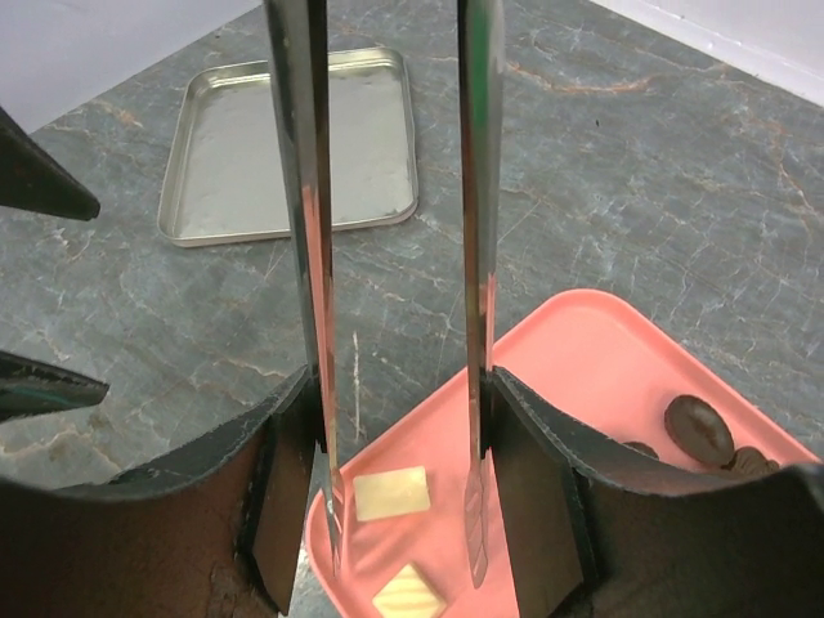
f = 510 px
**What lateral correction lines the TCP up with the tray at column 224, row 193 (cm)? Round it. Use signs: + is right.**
-13

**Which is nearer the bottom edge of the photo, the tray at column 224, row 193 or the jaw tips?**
the jaw tips

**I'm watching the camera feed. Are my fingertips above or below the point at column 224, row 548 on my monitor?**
above

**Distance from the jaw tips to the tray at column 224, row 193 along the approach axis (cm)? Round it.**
23

